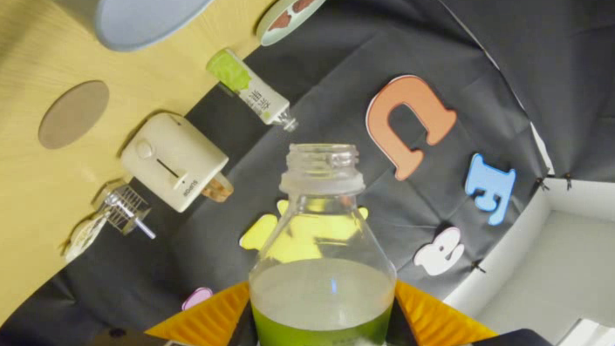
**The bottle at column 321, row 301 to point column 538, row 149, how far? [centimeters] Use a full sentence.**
Point column 538, row 149 lies at a distance from the bottle at column 321, row 301 of about 143.4 cm.

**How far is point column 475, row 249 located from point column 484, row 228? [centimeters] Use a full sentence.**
Measured point to point, point column 475, row 249 and point column 484, row 228 are 12.5 cm apart.

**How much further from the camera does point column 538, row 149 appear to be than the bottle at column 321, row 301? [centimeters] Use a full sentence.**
Relative to the bottle at column 321, row 301, point column 538, row 149 is further back by 90.8 cm.

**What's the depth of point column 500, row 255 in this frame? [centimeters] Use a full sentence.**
Looking through the camera, point column 500, row 255 is about 117.4 cm away.

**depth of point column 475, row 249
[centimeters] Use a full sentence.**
Along the camera's viewing axis, point column 475, row 249 is 108.9 cm out.

